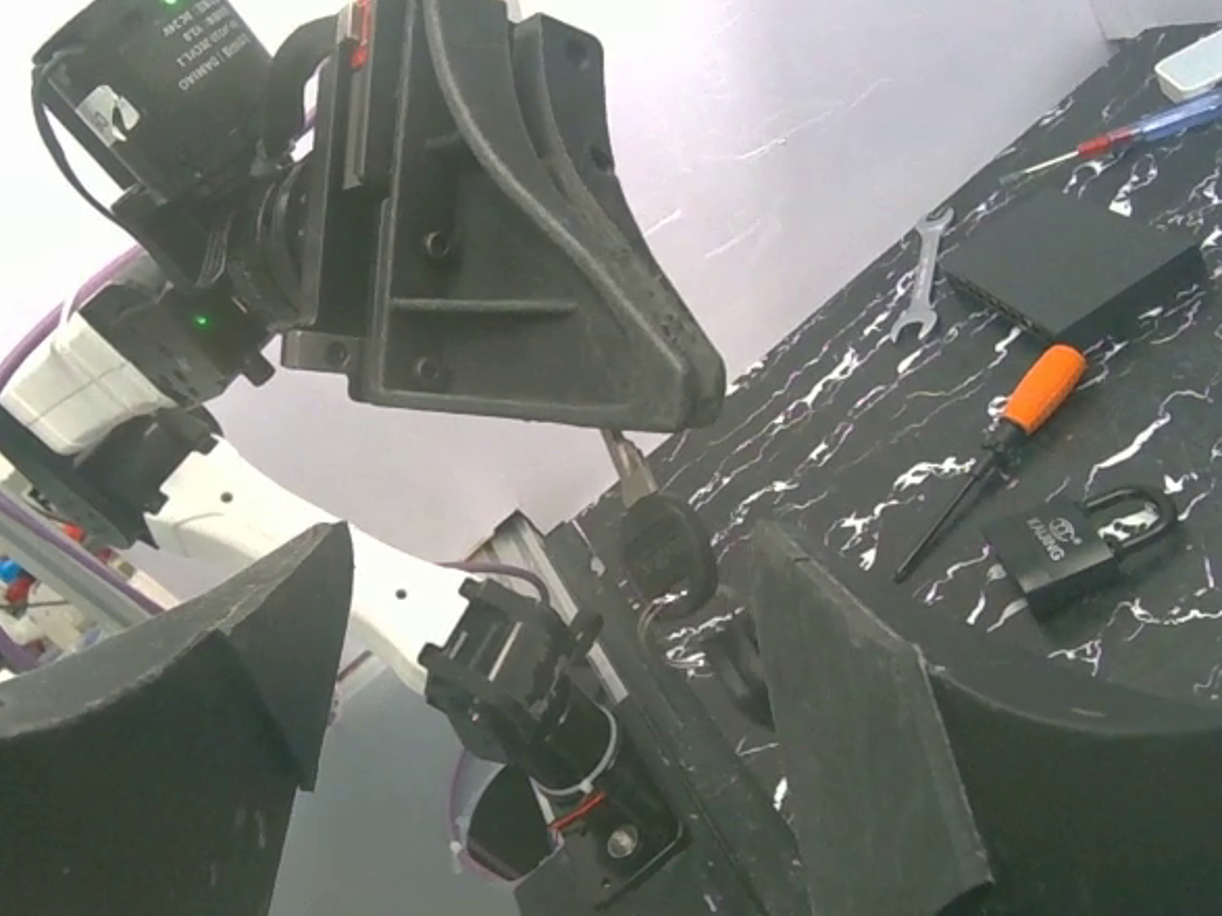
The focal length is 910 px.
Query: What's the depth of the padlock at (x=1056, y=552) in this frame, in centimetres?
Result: The depth is 46.0 centimetres.
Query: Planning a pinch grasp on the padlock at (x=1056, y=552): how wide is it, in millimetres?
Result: About 45 millimetres.
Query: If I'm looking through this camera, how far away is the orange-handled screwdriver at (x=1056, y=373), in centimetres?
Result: 55.2 centimetres.
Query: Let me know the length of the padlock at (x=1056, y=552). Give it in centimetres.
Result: 9.2 centimetres end to end.
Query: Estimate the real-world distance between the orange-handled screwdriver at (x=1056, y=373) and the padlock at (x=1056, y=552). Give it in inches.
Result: approx 5.6 inches
